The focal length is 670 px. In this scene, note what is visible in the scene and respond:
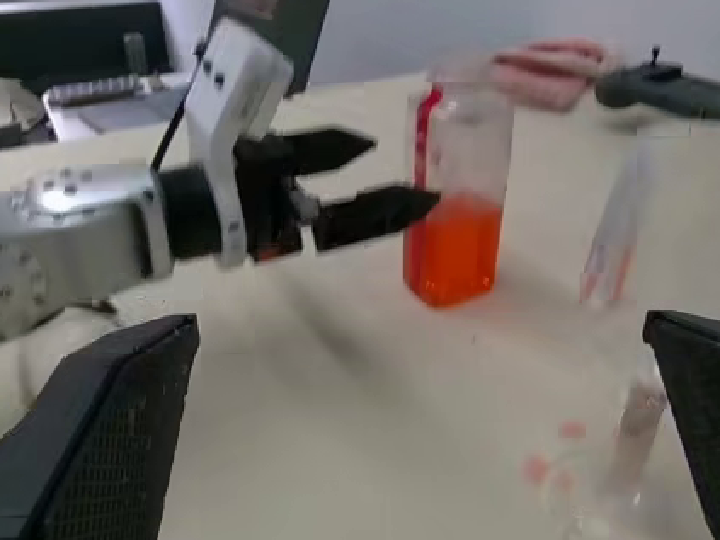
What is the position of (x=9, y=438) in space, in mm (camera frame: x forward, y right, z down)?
(67, -35, 17)

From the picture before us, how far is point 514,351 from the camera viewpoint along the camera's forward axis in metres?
0.39

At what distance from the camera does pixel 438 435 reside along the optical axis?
13.29 inches

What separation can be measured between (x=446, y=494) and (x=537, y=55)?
2.062 feet

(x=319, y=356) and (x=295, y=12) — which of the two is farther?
(x=295, y=12)

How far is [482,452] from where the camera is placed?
32.8 cm

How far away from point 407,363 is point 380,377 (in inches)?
0.79

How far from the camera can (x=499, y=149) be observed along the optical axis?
1.270ft

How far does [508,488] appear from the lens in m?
0.31

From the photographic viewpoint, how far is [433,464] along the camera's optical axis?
32.1cm

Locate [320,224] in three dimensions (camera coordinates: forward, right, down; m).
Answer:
(0.347, -0.020, -0.023)

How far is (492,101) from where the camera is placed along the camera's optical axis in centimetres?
37.1

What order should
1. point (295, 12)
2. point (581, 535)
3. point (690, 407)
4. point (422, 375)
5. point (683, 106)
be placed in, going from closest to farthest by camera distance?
point (690, 407) → point (581, 535) → point (422, 375) → point (683, 106) → point (295, 12)

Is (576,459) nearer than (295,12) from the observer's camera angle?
Yes

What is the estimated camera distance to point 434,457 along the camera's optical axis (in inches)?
12.82

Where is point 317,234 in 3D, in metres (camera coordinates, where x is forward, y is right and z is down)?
(0.353, -0.022, -0.018)

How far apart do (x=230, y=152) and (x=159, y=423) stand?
228 mm

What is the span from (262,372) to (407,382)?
0.08 meters

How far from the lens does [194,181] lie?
31.4 centimetres

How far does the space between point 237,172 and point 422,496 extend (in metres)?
0.17

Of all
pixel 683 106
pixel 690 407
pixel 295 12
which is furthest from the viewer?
pixel 295 12

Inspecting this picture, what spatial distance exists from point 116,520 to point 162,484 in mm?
14

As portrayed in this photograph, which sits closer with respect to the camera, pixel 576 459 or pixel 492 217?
pixel 576 459
